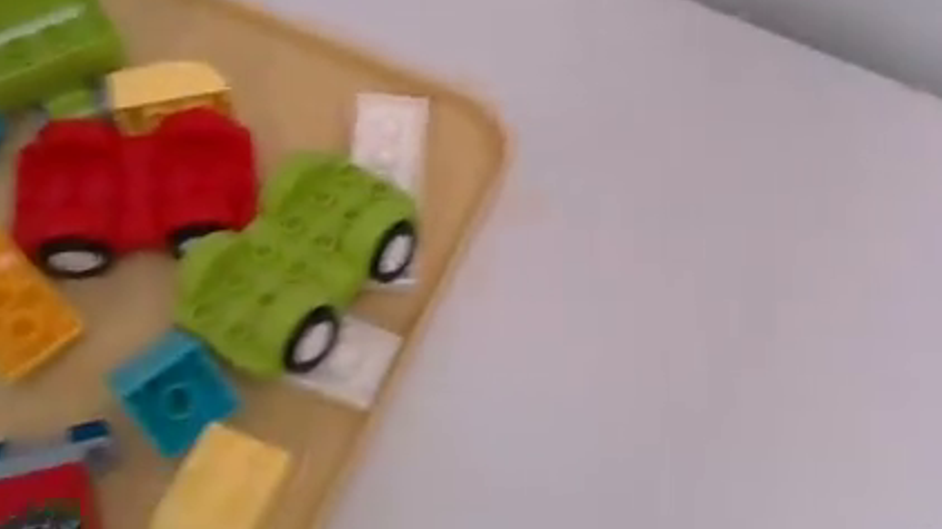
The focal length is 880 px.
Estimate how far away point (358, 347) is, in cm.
33.9
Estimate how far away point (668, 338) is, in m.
0.374
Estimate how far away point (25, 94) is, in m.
0.360
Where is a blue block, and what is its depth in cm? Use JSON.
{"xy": [170, 387], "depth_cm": 31.1}
